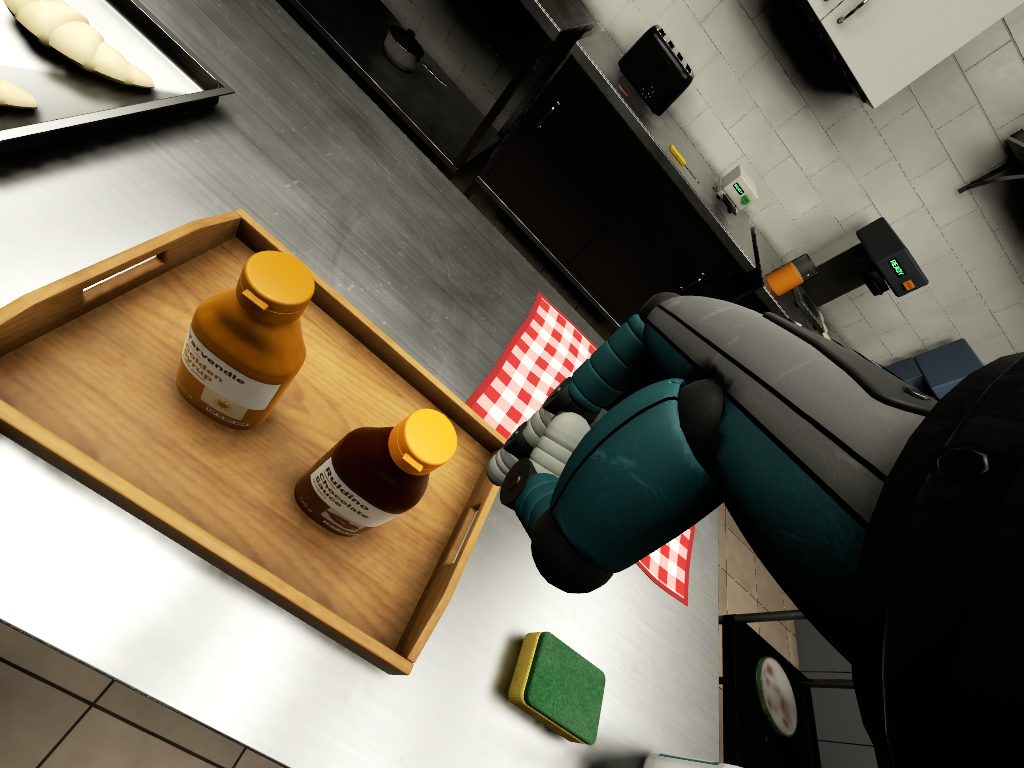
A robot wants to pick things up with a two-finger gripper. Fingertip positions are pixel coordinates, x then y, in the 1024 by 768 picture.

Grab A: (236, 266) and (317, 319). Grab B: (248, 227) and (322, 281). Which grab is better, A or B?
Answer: A

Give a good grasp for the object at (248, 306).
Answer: [[220, 267], [308, 345]]

